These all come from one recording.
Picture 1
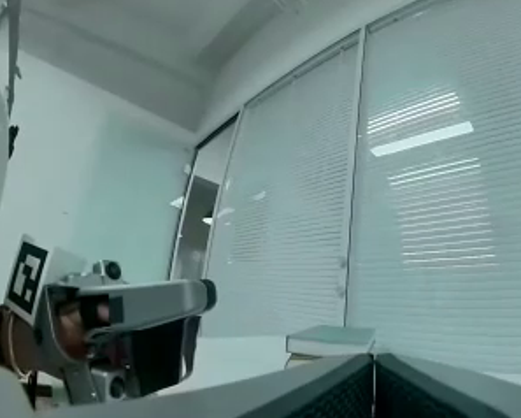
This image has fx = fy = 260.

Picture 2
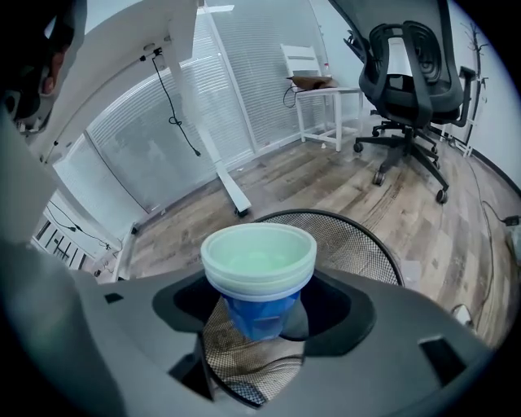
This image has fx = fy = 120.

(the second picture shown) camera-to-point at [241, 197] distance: 0.56 metres
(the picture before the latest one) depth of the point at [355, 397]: 0.09 metres
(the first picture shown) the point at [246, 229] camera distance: 1.47 metres
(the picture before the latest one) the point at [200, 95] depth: 3.07 metres
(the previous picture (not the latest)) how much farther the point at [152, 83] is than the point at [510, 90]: 2.30 metres
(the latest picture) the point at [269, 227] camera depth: 0.09 metres
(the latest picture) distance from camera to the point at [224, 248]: 0.08 metres
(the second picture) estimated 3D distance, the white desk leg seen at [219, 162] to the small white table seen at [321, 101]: 1.27 metres
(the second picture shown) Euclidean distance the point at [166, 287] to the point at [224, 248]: 0.04 metres
